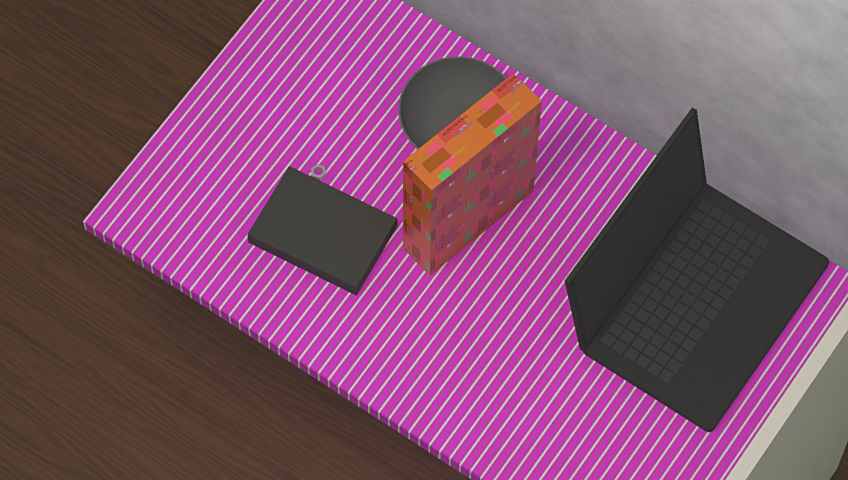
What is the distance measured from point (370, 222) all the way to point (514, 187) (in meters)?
0.21

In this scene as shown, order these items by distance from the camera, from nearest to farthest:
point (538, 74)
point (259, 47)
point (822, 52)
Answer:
1. point (822, 52)
2. point (259, 47)
3. point (538, 74)

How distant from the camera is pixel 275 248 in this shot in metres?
4.08

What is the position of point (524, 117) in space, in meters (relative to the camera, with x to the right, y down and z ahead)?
(0.133, -0.162, 3.890)

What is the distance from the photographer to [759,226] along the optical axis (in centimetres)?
411.4

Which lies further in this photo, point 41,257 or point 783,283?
point 41,257

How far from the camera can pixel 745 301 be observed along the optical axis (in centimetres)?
406.6

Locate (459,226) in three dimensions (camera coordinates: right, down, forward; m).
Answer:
(0.049, -0.019, 4.026)

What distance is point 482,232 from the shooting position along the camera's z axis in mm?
4117

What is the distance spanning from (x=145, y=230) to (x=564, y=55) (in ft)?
2.37

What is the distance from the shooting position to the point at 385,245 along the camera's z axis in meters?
4.11

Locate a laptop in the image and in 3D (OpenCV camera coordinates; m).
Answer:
[687,286], at (0.366, 0.065, 4.075)

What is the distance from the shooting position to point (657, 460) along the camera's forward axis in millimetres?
3981

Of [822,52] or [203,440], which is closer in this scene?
[822,52]

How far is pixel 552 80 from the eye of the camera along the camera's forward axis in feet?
14.80

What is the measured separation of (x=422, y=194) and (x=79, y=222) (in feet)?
3.81

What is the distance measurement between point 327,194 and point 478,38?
1.807ft

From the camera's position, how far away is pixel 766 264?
13.417 ft
